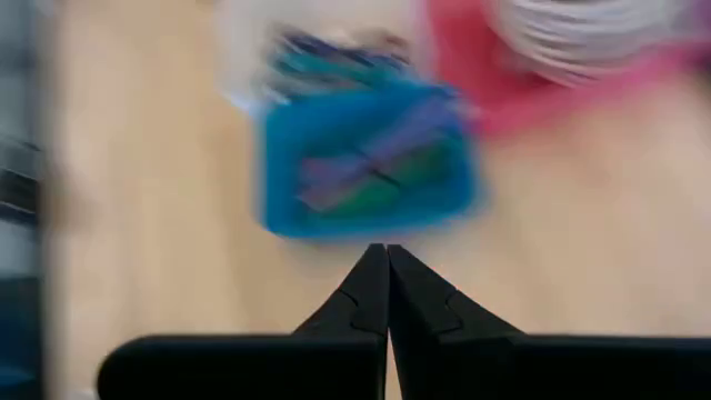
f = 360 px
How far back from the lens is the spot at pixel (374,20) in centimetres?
Around 43.0 centimeters.
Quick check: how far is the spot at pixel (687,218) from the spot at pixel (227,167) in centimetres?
Around 46.3 centimeters.
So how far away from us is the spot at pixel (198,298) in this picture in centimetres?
Around 35.4 centimeters.
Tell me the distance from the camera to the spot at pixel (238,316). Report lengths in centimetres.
Around 34.6 centimeters.
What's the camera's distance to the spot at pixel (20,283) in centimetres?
Around 36.2 centimeters.
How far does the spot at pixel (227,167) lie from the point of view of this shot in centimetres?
Around 39.0 centimeters.
